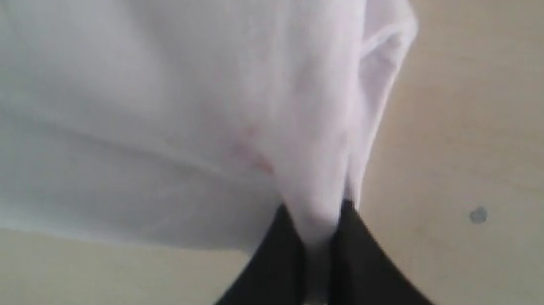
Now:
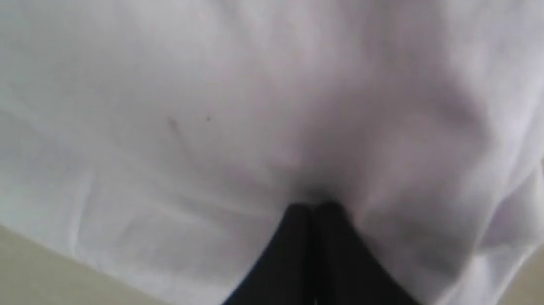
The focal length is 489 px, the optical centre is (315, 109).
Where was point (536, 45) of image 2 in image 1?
out of view
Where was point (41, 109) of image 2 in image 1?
out of view
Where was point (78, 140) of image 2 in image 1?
out of view
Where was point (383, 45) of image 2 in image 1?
out of view
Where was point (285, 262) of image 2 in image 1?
on the gripper
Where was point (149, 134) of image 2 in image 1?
out of view
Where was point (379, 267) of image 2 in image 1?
on the gripper
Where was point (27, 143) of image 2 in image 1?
out of view
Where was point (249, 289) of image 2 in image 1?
on the gripper
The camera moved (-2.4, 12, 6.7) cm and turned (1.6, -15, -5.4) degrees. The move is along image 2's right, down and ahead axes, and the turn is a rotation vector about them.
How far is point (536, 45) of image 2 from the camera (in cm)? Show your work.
Match in image 1: out of view, so can't triangulate
Depth by eye ~ 9.4 cm
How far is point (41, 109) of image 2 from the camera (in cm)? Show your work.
Match in image 1: out of view, so can't triangulate
Depth by eye ~ 14.5 cm
